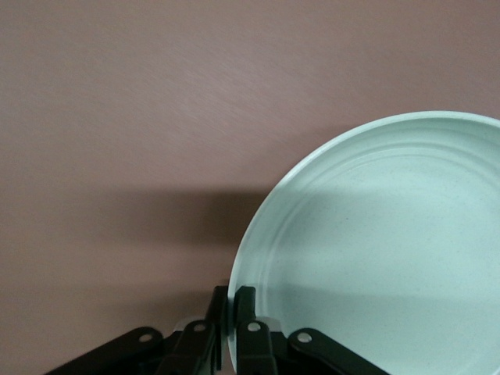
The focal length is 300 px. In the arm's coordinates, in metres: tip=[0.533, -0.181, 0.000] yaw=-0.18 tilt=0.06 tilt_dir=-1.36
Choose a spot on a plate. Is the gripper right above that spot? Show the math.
Plate: at (375, 234)
Where the gripper would land: (233, 299)
Gap right in the picture ~ 0.078 m
Gap up in the picture ~ 0.037 m
Picture right, in the arm's axes = (cos(yaw), sin(yaw)) = (cos(-0.18), sin(-0.18)) = (0.984, -0.179)
Picture up, in the arm's axes = (-sin(yaw), cos(yaw)) = (0.179, 0.984)
Move = gap right * picture right + gap up * picture up = 0.078 * (0.984, -0.179) + 0.037 * (0.179, 0.984) = (0.083, 0.022) m
Target = tip + move = (0.533, -0.181) + (0.083, 0.022) = (0.616, -0.159) m
Length of the move = sqrt(0.083**2 + 0.022**2) = 0.086 m
Lined up (within 0.02 m)? 0.086 >= 0.02, so no
